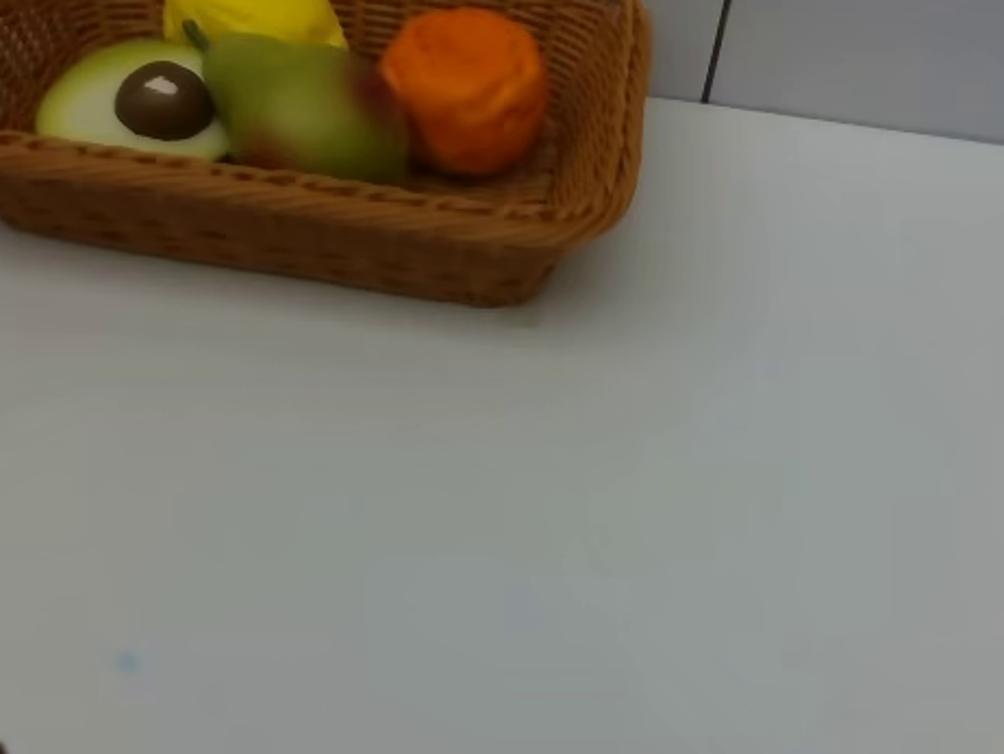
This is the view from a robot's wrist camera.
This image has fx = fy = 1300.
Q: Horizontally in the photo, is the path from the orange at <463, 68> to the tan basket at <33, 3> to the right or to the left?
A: Left
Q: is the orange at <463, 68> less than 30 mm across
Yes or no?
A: No
